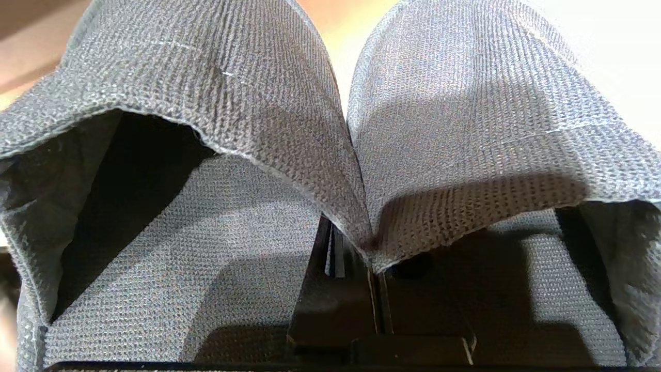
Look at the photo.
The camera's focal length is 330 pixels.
The 3D distance between pixel column 343, row 48 and pixel column 597, row 15 comes to 27 centimeters.
The estimated depth of pixel column 642, row 32 from the camera is 32 centimeters.
Between pixel column 597, row 15 and pixel column 33, row 76, the more distant from the lens is pixel column 33, row 76.
Measured from the camera, pixel column 641, row 29 is 32 centimeters away.
From the viewpoint of this photo, pixel column 343, row 48 is 43 centimeters away.
Measured from the camera, pixel column 21, row 28 is 54 centimeters away.
